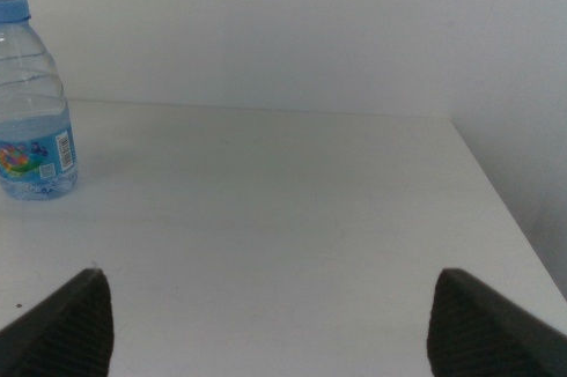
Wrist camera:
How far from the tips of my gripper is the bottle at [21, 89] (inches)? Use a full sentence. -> The distance separating the bottle at [21, 89] from the fingertips is 13.5in.
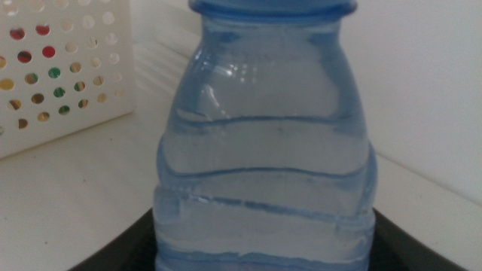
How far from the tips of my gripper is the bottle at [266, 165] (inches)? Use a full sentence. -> The distance separating the bottle at [266, 165] from the fingertips is 5.7in.
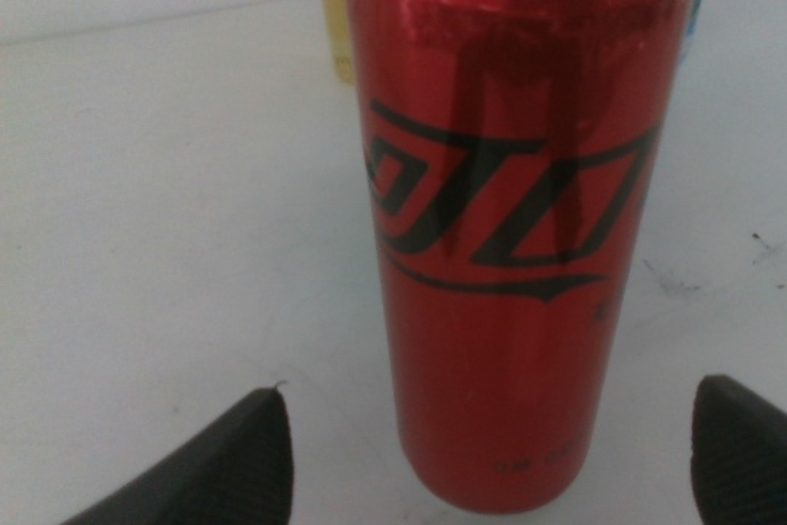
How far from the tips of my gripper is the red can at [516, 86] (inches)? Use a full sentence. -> The distance separating the red can at [516, 86] from the fingertips is 2.3in.
